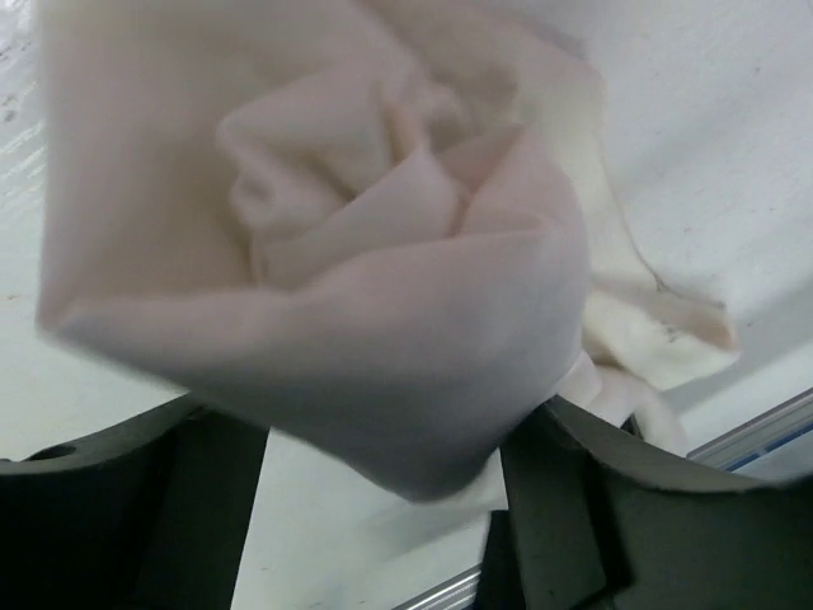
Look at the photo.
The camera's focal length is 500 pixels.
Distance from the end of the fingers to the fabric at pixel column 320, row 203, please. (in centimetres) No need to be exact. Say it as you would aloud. Six centimetres
